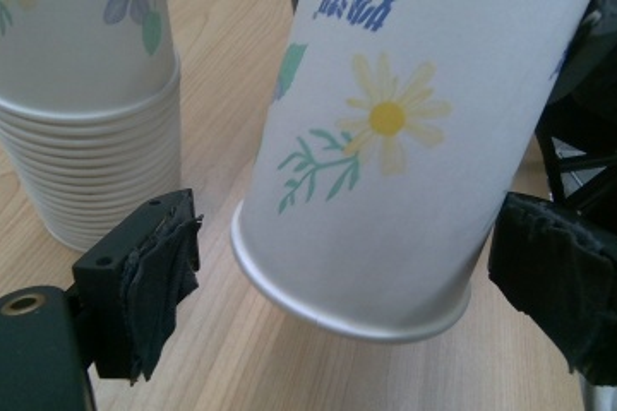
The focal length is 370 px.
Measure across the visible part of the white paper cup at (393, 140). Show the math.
True span ≈ 5.4 cm
Edge pixels: (275, 93), (509, 186)
Apparent span = √((509 − 275)² + (186 − 93)²) = 252 px
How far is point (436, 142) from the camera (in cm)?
7.2
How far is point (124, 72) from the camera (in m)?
0.12
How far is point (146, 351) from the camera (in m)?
0.08
